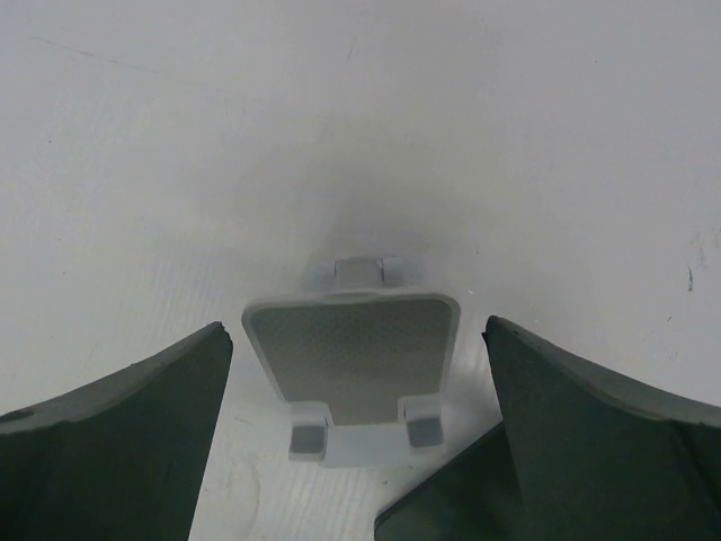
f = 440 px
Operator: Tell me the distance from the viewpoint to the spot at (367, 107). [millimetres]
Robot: Estimated at 252 millimetres.
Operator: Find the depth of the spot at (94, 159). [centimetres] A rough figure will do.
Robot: 25 centimetres, roughly.
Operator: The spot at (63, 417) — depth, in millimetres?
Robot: Somewhere near 72 millimetres.
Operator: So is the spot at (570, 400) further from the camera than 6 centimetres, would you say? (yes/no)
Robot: Yes
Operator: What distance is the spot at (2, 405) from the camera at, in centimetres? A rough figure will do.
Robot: The spot at (2, 405) sits about 25 centimetres away.
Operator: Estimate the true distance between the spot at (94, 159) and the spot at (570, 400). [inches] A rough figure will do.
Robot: Approximately 11 inches.
